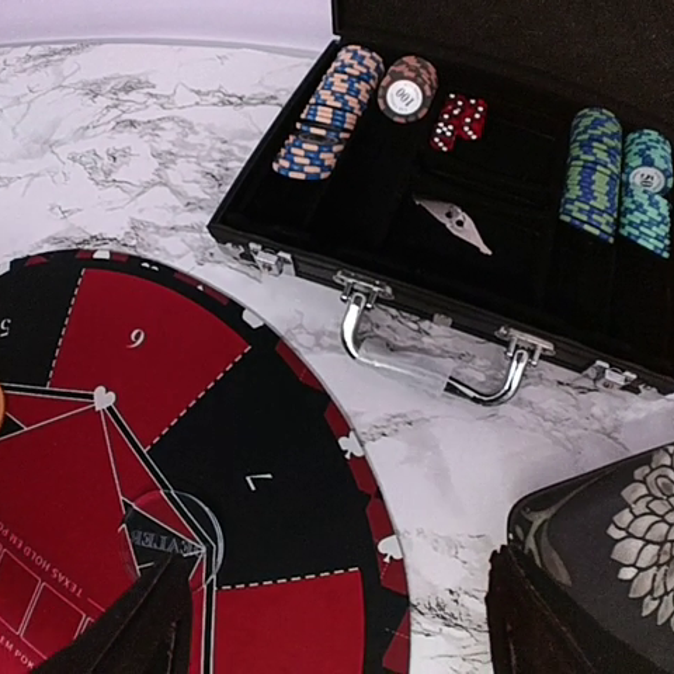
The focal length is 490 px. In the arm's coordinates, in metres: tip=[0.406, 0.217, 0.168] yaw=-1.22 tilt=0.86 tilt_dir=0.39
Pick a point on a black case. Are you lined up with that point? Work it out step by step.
Black case: pixel (653, 62)
Going straight down, the gripper lands at: (349, 550)
Offset right in the image ≈ 0.225 m
Offset up in the image ≈ 0.286 m
Image right, in the arm's axes = (cos(yaw), sin(yaw)) = (cos(-1.22), sin(-1.22)) = (0.344, -0.939)
Image up, in the arm's axes = (-sin(yaw), cos(yaw)) = (0.939, 0.344)
Move = offset right · image right + offset up · image up = 0.225 · (0.344, -0.939) + 0.286 · (0.939, 0.344) = (0.346, -0.113) m
Goal = tip + move = (0.406, 0.217) + (0.346, -0.113) = (0.752, 0.104) m
Distance to move = √(0.346² + (-0.113)²) = 0.364 m
Lined up (within 0.02 m)? 0.364 ≥ 0.02, so no
